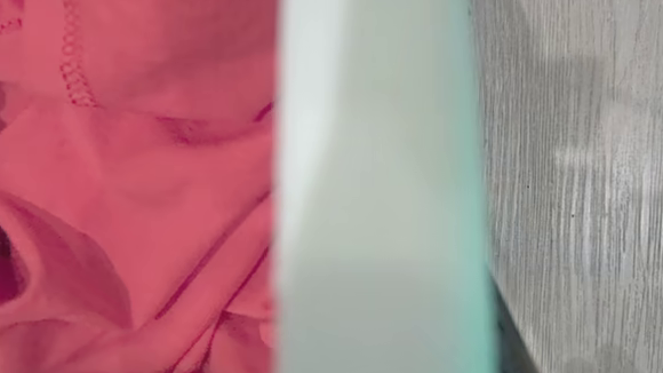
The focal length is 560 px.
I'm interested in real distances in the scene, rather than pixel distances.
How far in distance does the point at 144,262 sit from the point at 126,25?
57mm

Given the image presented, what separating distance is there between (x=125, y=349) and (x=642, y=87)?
1.009ft

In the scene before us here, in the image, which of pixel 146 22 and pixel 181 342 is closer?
pixel 146 22

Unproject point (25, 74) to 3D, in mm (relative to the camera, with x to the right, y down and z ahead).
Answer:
(-63, -23, 124)

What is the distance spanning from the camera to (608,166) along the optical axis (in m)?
0.324

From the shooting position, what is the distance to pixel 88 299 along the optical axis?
14.6cm

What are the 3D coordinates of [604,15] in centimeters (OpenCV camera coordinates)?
(16.6, -10.5, 32.1)

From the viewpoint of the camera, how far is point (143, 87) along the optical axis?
0.385 feet

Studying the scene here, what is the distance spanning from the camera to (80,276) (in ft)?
0.481

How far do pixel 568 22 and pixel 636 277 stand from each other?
0.529 ft

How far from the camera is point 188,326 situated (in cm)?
14.7

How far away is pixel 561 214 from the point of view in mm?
331

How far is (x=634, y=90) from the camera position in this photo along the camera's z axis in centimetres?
31.9

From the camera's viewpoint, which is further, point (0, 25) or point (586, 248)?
point (586, 248)

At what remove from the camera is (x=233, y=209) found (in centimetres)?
13.3

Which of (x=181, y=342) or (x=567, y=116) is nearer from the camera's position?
(x=181, y=342)

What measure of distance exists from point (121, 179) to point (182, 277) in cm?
2.7
